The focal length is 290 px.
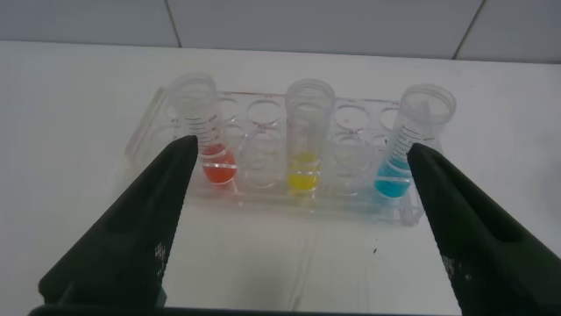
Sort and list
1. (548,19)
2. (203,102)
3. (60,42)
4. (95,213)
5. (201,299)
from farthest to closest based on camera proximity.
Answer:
(60,42), (548,19), (95,213), (201,299), (203,102)

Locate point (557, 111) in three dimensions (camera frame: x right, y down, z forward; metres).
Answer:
(0.330, -0.059, 0.333)

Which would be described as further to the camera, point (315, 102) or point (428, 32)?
point (428, 32)

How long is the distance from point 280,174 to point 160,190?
7.67 inches

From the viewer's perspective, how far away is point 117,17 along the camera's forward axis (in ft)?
1.291

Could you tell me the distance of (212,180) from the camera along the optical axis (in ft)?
0.803

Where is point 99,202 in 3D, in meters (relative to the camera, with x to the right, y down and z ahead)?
(-0.170, 0.039, 0.268)

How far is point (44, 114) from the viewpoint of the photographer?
0.339 m

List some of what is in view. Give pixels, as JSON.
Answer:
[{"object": "clear rack", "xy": [263, 195]}]

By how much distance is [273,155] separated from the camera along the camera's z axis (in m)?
0.265

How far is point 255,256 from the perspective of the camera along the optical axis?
9.31 inches

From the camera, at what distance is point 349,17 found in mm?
366

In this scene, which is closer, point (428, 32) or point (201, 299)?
point (201, 299)

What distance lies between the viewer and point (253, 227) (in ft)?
0.825

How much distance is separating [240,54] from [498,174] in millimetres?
346

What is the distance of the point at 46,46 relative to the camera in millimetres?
425

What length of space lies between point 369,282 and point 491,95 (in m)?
0.293

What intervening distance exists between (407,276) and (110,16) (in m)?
0.478
